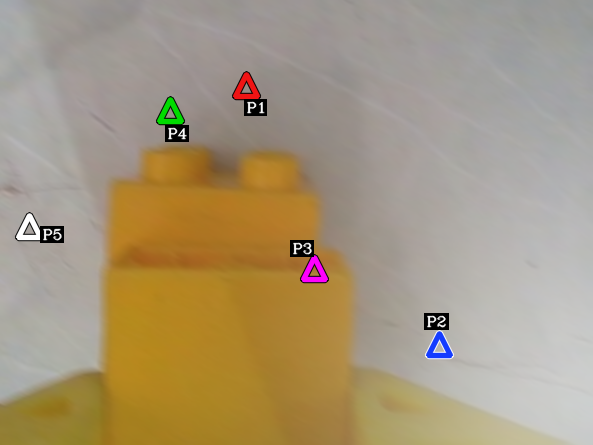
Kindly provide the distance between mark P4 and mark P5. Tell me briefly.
approx 3.8 centimeters
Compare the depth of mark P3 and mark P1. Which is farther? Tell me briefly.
Looks like mark P1.
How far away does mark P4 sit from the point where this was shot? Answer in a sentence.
I'd estimate 12.5 centimeters.
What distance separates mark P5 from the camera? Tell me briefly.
Looks like 12.8 centimeters.
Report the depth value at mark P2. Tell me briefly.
13.3 centimeters, roughly.
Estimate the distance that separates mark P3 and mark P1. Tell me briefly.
roughly 5.0 centimeters
